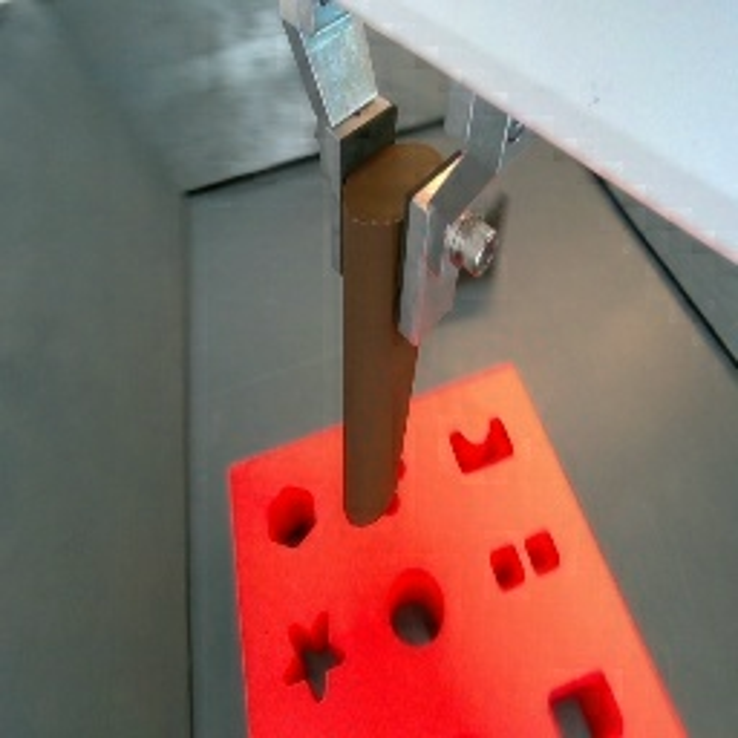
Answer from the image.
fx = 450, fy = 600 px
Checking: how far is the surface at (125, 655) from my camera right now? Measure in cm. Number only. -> 28.8
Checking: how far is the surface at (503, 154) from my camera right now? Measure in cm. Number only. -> 9.5
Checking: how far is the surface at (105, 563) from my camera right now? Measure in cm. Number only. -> 30.4
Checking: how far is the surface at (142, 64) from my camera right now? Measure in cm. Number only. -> 55.5
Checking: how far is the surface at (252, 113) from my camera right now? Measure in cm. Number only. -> 57.8
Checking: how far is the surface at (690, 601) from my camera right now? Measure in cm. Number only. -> 31.7
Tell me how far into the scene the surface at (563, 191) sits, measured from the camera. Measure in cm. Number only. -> 53.4
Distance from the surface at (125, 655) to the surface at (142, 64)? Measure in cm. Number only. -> 51.5
